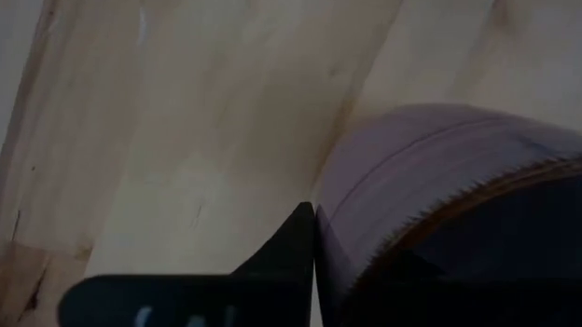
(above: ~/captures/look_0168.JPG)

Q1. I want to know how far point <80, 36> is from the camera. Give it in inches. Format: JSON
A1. {"answer_in": 5.0}

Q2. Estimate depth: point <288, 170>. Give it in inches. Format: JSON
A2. {"answer_in": 6.3}

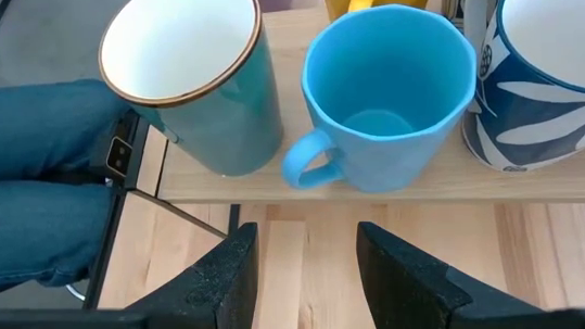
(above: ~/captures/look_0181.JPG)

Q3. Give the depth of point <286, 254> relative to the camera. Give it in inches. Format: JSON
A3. {"answer_in": 15.6}

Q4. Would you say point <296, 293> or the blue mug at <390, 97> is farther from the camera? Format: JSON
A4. {"answer": "point <296, 293>"}

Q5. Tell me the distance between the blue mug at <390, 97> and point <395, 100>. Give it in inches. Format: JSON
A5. {"answer_in": 0.2}

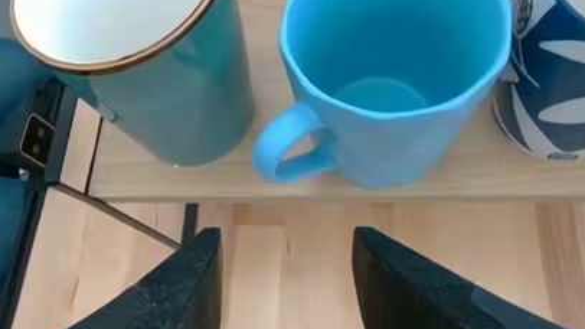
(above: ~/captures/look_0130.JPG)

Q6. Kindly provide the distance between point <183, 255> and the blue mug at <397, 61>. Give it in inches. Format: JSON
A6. {"answer_in": 8.6}

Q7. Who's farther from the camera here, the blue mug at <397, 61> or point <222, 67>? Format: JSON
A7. {"answer": "blue mug at <397, 61>"}

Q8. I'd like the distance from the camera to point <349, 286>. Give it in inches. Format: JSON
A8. {"answer_in": 15.3}

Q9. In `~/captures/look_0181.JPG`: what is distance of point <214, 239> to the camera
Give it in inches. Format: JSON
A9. {"answer_in": 16.4}

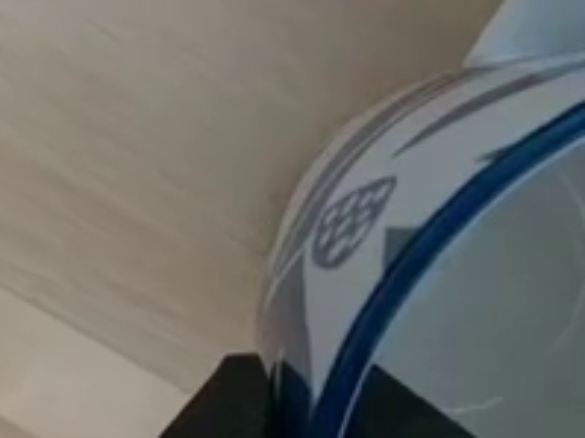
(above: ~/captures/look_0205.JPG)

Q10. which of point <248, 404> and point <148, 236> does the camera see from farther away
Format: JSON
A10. {"answer": "point <148, 236>"}

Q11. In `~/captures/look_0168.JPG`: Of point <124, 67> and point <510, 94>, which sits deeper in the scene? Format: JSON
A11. {"answer": "point <510, 94>"}

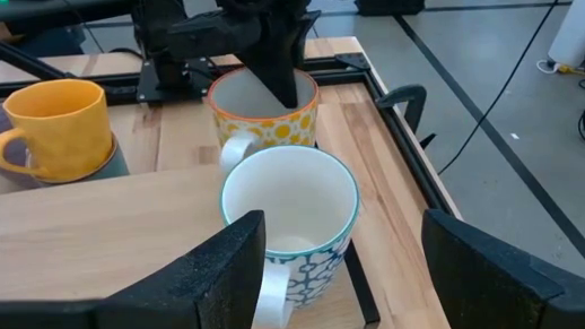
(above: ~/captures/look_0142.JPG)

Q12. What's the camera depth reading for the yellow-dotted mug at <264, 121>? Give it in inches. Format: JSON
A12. {"answer_in": 10.4}

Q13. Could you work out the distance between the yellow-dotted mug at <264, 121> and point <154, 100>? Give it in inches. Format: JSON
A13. {"answer_in": 18.4}

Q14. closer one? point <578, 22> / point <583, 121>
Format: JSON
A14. {"answer": "point <583, 121>"}

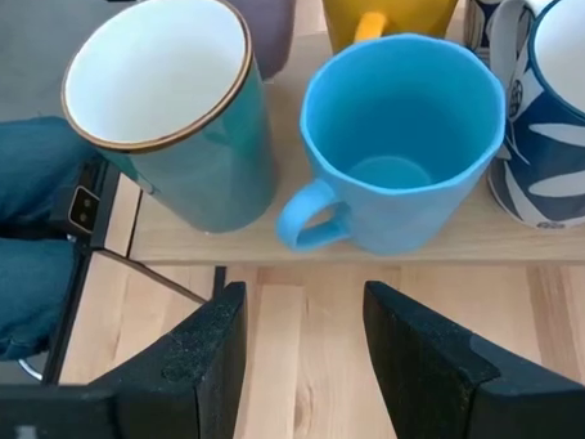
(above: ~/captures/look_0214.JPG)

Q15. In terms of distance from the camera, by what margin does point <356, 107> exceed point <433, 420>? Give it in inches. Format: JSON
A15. {"answer_in": 7.0}

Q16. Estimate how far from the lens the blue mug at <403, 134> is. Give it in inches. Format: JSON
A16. {"answer_in": 10.7}

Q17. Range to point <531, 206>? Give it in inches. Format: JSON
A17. {"answer_in": 9.3}

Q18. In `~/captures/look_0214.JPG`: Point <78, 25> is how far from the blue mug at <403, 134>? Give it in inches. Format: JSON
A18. {"answer_in": 84.0}

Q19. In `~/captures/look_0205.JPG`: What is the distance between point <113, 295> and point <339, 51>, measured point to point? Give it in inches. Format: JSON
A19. {"answer_in": 2.8}

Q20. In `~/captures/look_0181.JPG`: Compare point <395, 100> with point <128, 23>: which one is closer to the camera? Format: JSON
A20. {"answer": "point <128, 23>"}

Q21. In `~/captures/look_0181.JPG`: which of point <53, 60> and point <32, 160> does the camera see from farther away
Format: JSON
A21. {"answer": "point <53, 60>"}

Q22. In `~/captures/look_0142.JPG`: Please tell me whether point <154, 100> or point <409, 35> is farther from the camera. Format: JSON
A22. {"answer": "point <409, 35>"}

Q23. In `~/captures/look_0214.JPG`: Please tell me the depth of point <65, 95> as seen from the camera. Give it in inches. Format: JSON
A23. {"answer_in": 7.8}

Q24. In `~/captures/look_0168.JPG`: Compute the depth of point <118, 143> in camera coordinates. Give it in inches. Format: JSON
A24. {"answer_in": 5.6}

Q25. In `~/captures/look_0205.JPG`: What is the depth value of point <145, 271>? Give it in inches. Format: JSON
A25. {"answer_in": 7.8}

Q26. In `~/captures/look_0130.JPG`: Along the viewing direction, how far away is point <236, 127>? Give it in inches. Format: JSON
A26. {"answer_in": 10.8}

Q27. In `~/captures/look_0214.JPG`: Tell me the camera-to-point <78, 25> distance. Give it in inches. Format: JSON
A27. {"answer_in": 75.2}

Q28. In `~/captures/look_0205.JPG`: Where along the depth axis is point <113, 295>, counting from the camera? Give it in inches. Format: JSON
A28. {"answer_in": 7.7}

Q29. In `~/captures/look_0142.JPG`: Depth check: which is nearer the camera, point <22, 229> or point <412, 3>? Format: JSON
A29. {"answer": "point <22, 229>"}

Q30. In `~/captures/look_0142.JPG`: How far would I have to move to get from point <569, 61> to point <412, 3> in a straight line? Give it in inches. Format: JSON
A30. {"answer_in": 44.7}

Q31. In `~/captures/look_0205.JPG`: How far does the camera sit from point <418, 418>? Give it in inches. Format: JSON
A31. {"answer_in": 3.5}

